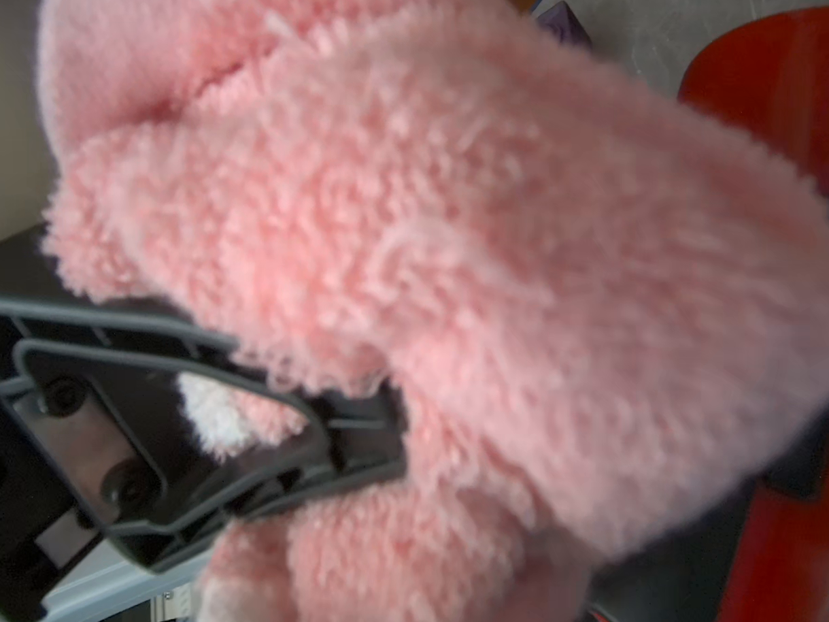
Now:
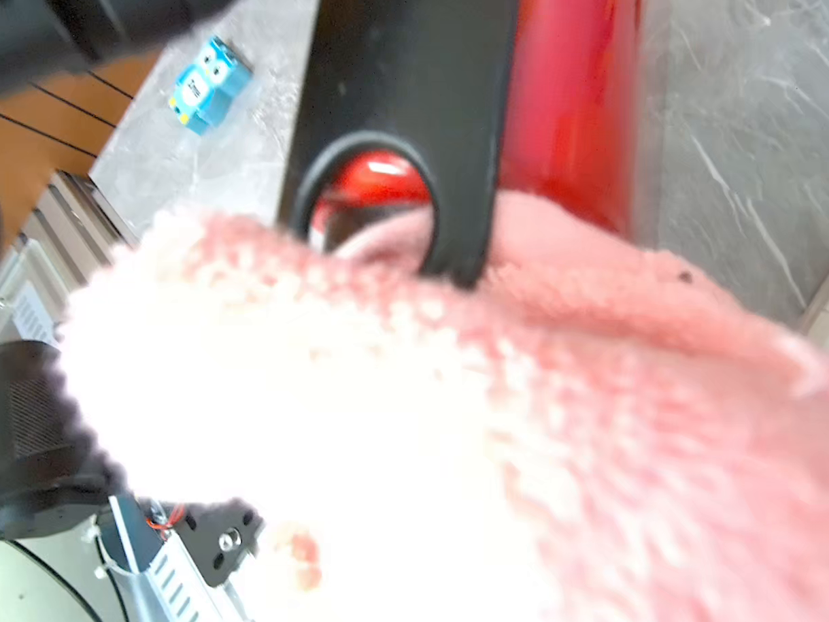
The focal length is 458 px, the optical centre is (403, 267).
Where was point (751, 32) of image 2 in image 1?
out of view
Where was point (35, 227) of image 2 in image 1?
hidden
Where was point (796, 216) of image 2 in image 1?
out of view
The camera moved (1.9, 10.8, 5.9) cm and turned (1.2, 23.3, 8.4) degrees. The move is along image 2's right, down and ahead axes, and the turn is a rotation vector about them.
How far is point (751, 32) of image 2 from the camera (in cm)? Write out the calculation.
Same point in image 1: out of view, so can't triangulate
Depth by eye ≈ 24.5 cm
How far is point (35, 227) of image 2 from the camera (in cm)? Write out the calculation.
Same point in image 1: hidden, so can't triangulate
Depth by eye ≈ 48.2 cm
